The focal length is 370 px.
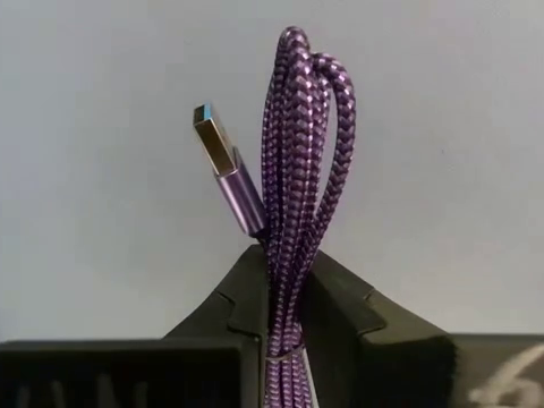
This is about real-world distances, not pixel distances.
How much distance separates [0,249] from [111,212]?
0.186ft

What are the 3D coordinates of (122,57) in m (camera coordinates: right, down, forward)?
(-0.053, -0.053, 0.128)

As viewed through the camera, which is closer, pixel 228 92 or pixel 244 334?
pixel 244 334

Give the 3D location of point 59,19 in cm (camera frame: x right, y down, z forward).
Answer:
(-7.6, -6.6, 12.6)

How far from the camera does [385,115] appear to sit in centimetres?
12.8

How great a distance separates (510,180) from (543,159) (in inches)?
0.47

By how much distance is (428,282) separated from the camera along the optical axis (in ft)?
0.470

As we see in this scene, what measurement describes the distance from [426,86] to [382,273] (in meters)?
0.069

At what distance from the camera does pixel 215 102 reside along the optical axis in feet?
0.428

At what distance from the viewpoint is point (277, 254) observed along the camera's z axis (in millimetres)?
91

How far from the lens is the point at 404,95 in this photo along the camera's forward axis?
0.413ft

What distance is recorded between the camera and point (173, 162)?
0.451ft

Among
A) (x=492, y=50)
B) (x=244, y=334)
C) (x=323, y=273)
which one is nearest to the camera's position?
(x=244, y=334)

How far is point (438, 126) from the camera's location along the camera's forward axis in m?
0.128

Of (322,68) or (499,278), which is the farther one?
(499,278)

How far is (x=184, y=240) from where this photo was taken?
146mm
